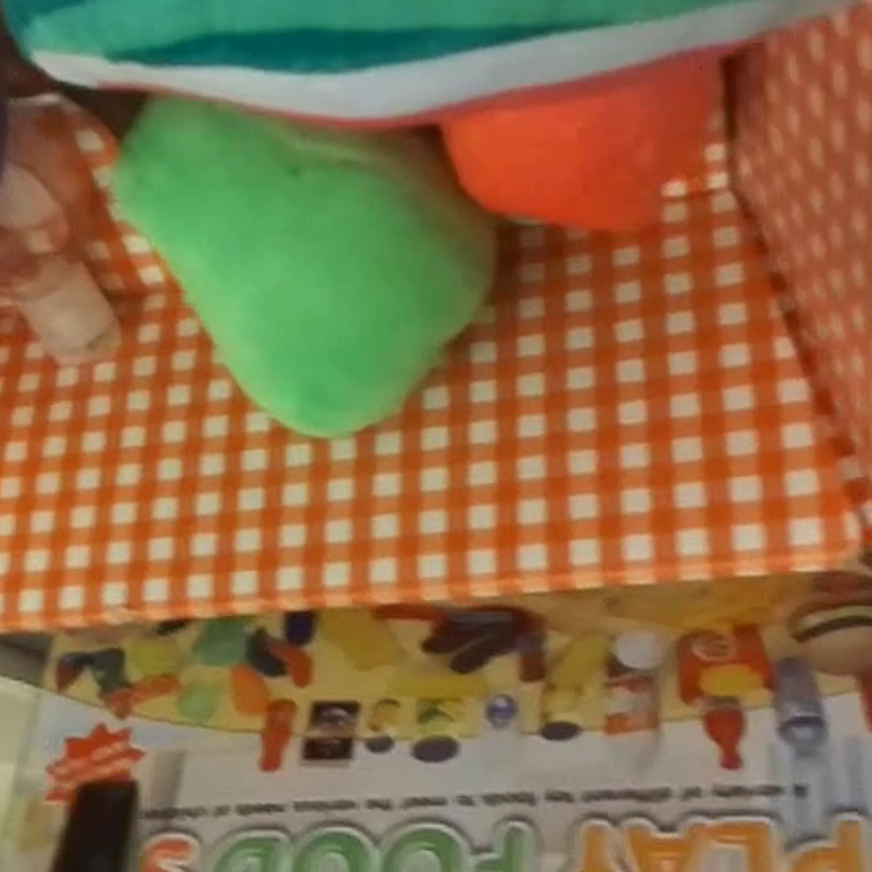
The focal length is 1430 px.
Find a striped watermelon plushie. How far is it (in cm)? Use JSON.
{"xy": [358, 36], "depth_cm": 18.7}
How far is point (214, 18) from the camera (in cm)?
19.3
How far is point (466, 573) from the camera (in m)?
0.301
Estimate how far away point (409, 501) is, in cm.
31.3
